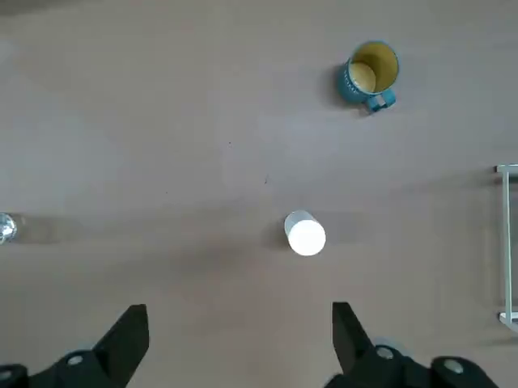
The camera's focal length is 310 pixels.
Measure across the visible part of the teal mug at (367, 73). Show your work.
Physical span ~ 9.6 cm
Opposite edges: (364, 102), (371, 41)
Span in the image = sqrt((371 - 364)**2 + (102 - 41)**2) = 61 px
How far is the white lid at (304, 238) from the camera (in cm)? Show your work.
Physical span ~ 5.7 cm
Opposite edges: (288, 238), (325, 238)
Span in the image = 325 - 288 = 37 px
Depth = focal length * physical span / span in the image = 310 * 5.7 / 37 = 47.8 cm
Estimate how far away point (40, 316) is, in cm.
63.6
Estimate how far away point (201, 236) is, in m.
0.613
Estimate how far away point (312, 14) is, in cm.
56.7
